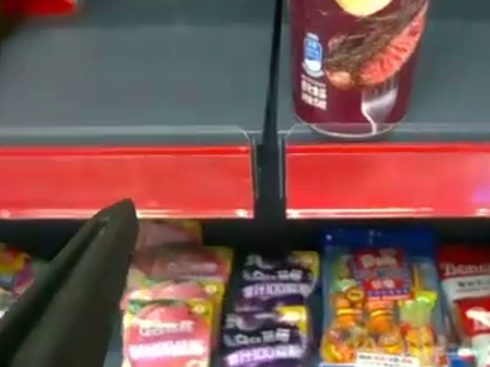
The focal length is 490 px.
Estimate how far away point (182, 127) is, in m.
0.256
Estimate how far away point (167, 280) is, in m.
0.637
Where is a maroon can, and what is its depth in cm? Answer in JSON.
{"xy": [358, 0], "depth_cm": 20.3}
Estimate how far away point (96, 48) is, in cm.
31.9
